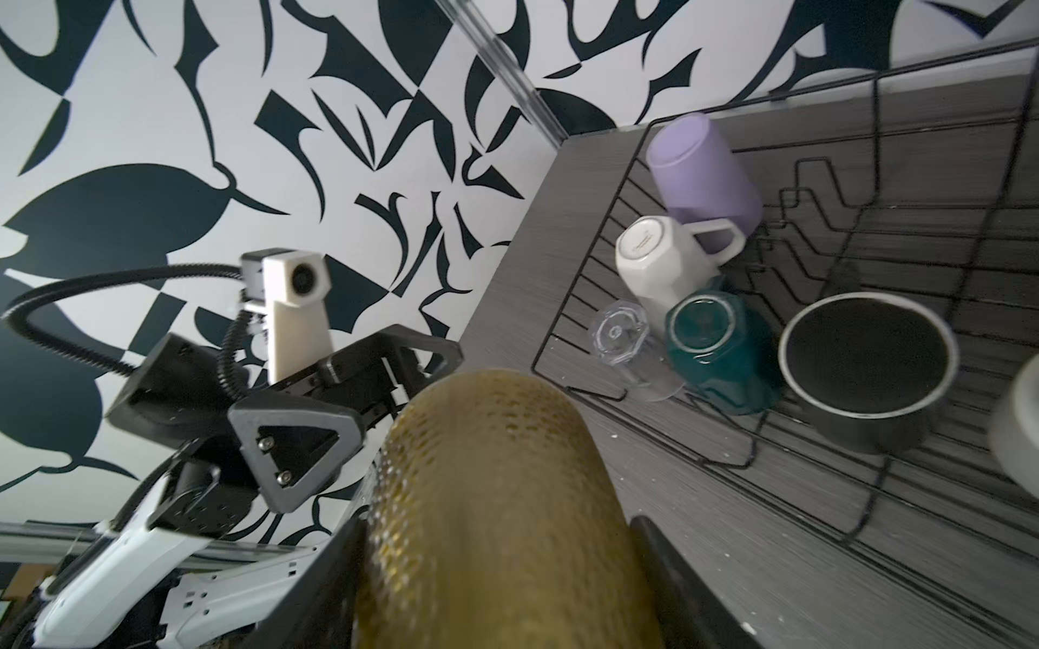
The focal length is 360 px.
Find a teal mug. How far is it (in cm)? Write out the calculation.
Position in the image: (719, 334)
Edges: (681, 301), (772, 404)
Apparent size = sqrt((772 - 681)**2 + (404 - 301)**2) = 137 px
True size ~ 11.1 cm
Distance = focal length * true size / apparent size = 360 * 11.1 / 137 = 29.2 cm
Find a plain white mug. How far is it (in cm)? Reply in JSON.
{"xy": [665, 266], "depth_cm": 33.8}
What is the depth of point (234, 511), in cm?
27.9
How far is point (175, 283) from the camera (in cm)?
53.1
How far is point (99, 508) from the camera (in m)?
0.56
